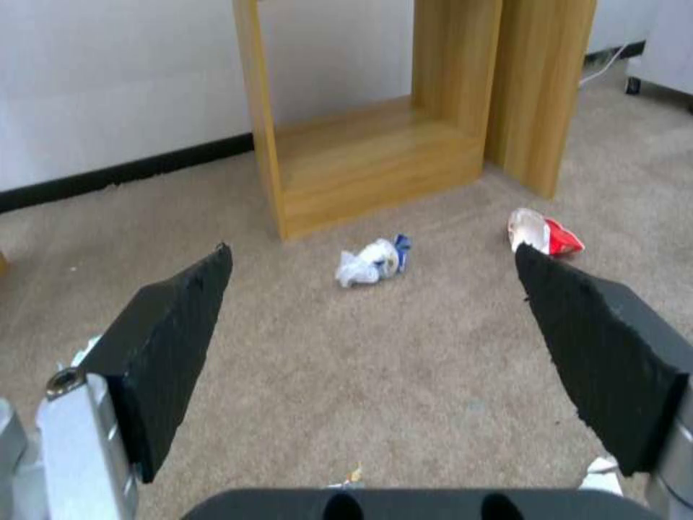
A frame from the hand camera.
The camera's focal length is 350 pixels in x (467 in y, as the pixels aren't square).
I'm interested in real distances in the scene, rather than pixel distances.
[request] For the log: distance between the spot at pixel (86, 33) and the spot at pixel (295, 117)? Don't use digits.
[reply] Sixty-one centimetres
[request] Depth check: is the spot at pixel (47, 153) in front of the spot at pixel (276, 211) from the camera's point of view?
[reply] Nope
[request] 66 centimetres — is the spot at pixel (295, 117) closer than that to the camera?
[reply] Nope
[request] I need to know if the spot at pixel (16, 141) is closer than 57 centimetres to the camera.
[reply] Nope
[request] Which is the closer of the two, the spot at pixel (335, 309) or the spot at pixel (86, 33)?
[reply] The spot at pixel (335, 309)
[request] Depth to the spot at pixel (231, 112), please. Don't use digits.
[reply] One hundred fifteen centimetres
